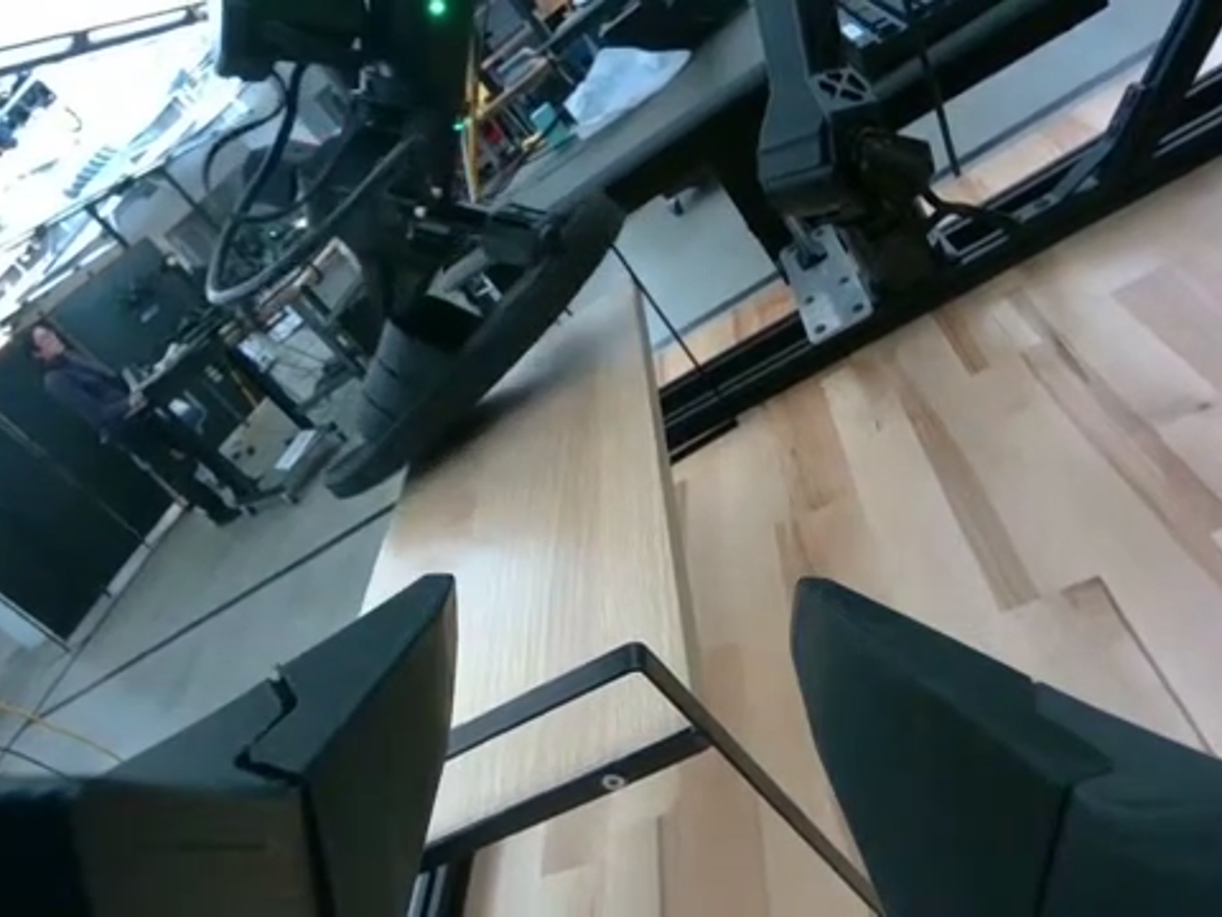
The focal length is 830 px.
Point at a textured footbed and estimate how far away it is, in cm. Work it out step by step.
Location: (411, 411)
Edge pixels: (327, 477), (615, 204)
Span in the image = sqrt((615 - 327)**2 + (477 - 204)**2) = 397 px
Real span ~ 26.2 cm
Distance = focal length * real span / span in the image = 830 * 26.2 / 397 = 54.8 cm
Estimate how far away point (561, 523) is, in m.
0.39
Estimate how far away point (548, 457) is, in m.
0.46
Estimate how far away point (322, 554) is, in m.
3.55
